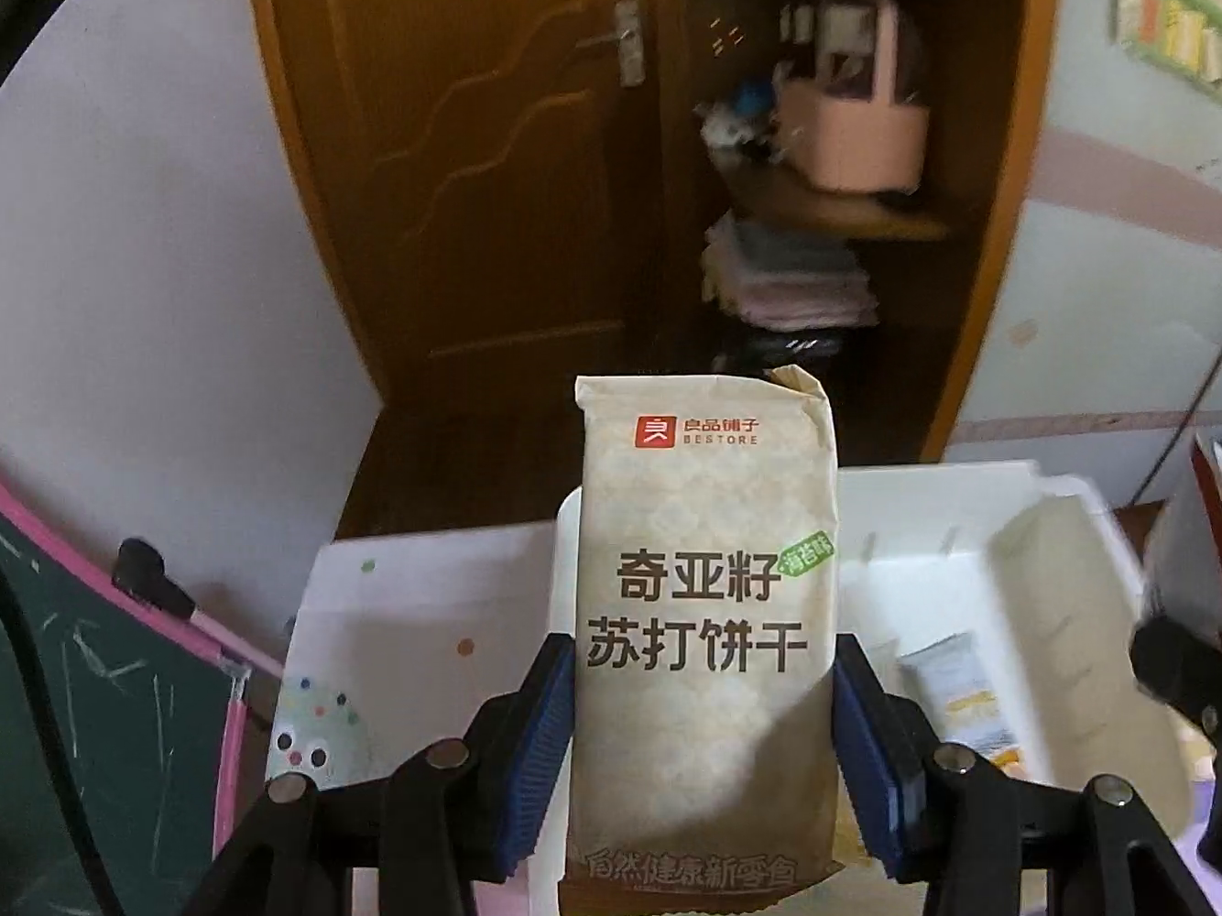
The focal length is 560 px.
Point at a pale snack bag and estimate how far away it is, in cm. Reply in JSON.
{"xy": [703, 789], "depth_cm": 10.1}
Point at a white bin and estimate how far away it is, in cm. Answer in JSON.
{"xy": [1019, 557], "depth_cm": 34.4}
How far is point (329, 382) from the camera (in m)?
1.139
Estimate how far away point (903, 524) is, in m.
0.336
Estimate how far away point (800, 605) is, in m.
0.112
